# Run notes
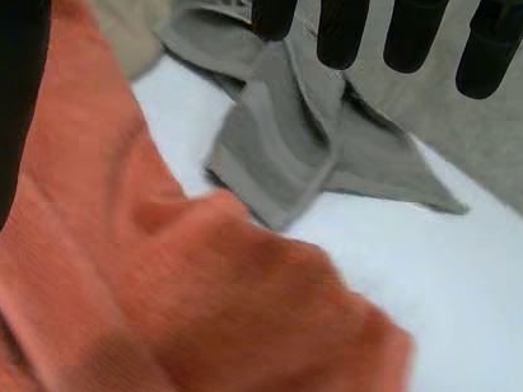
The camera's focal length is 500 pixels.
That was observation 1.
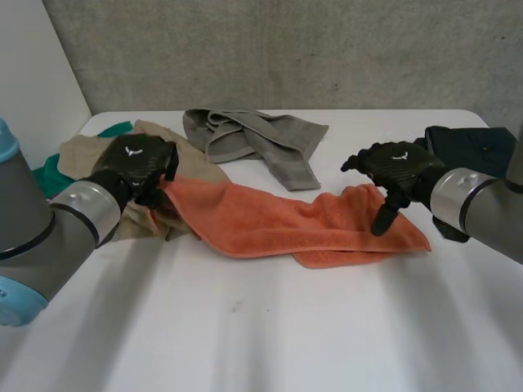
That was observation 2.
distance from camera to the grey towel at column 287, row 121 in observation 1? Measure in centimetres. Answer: 43.0 centimetres
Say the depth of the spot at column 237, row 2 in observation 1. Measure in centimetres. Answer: 55.9 centimetres
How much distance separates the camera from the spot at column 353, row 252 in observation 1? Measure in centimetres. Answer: 37.3 centimetres
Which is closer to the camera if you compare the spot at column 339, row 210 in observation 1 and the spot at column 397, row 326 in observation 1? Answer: the spot at column 397, row 326 in observation 1
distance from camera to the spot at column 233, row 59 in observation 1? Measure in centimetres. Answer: 48.8 centimetres
